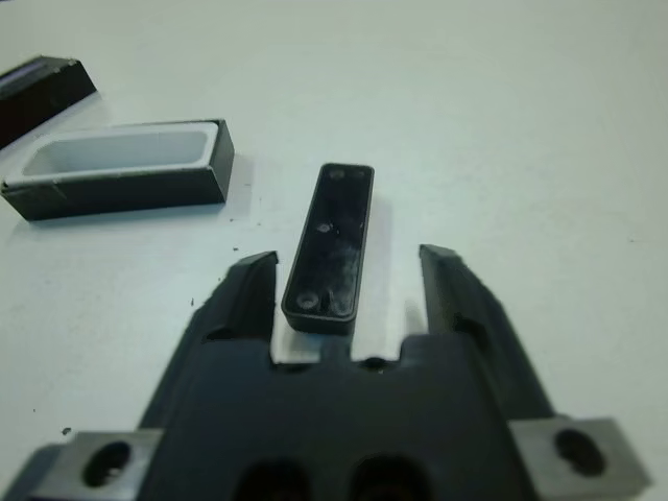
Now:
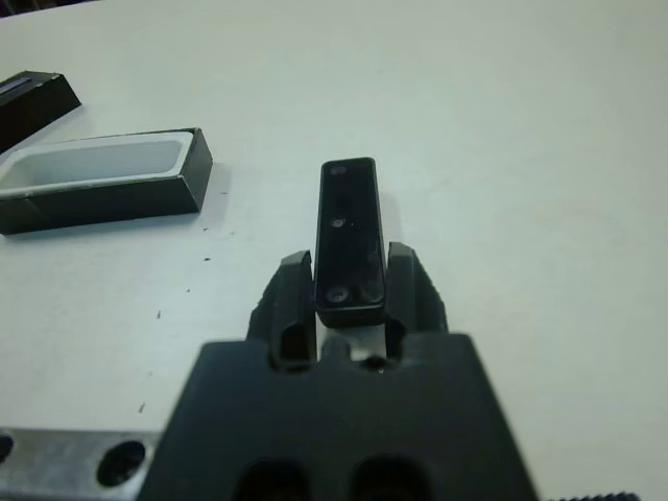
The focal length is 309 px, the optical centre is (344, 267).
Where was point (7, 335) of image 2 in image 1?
[40, 320]
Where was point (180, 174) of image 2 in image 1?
[208, 166]
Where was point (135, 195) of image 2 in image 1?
[163, 185]
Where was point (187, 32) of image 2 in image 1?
[200, 19]
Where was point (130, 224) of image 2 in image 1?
[157, 214]
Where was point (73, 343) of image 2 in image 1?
[108, 329]
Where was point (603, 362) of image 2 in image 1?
[619, 356]
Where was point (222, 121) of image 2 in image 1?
[241, 112]
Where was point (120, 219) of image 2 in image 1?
[146, 208]
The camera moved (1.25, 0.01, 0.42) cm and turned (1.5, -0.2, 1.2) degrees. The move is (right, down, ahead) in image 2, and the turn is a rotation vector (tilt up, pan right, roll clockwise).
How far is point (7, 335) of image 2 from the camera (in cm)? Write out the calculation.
Same point in image 1: (40, 320)
Lens distortion: too large to triangulate
Estimated depth ≈ 12.5 cm
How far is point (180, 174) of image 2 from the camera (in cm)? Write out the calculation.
Same point in image 1: (208, 166)
Lens distortion: small
Without the rotation = (208, 166) rotated by (-1.5, 0.2, -1.2) degrees = (208, 178)
Parallax in x = 208 - 180 = 28 px
Pixels from centre = 208 - 344 = -136 px
Depth = (focal length · move right - pixels from centre · move ahead) / parallax = (309 · 1.25 - (-136) · 0.42) / 28 = (386.25 - (-57.12)) / 28 = 443.37 / 28 = 15.8 cm
